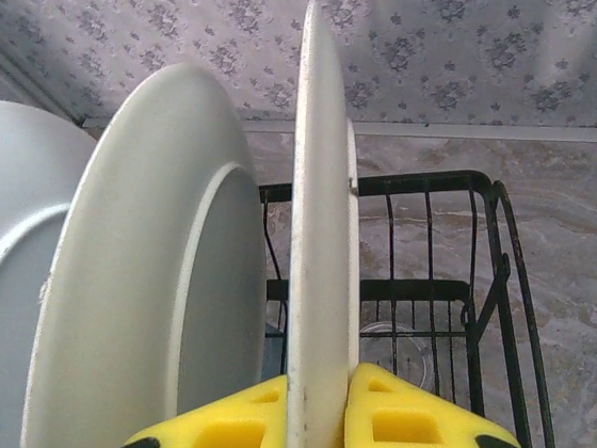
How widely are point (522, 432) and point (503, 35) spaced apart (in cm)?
40.7

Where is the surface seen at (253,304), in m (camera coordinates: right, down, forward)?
(-0.021, 0.038, 0.195)

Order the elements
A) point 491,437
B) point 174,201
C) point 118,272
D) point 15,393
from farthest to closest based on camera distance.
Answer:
1. point 15,393
2. point 174,201
3. point 118,272
4. point 491,437

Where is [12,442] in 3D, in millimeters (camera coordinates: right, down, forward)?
(-99, 76, 145)

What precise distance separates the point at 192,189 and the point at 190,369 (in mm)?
51

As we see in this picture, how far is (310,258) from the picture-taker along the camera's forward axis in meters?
0.066

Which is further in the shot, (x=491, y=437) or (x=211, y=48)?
(x=211, y=48)

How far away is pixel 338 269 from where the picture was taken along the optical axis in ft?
0.245

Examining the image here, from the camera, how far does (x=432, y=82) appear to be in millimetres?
511

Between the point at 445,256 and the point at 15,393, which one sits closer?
the point at 15,393

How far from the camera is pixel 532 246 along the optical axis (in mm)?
437

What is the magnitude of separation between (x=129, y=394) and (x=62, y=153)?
13.3cm

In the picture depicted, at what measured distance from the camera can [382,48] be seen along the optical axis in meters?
0.488

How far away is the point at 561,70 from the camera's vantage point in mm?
450

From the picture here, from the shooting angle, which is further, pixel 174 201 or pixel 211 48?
pixel 211 48

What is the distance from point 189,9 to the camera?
1.669 feet

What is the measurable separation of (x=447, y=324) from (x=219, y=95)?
363 millimetres

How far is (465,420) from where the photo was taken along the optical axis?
65mm

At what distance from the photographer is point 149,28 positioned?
0.551m

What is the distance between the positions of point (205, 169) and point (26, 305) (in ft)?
0.290

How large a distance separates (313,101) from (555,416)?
0.413m

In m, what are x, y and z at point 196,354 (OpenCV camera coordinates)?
(-0.030, 0.038, 0.122)

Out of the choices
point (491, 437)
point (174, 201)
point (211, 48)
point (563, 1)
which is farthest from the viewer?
point (211, 48)
